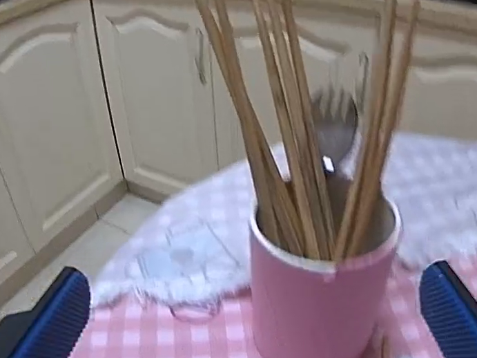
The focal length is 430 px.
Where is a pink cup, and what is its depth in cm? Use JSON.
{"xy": [316, 311], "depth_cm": 20.2}
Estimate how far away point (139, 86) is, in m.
1.203
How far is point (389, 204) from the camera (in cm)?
22.6
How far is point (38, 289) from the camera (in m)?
1.129
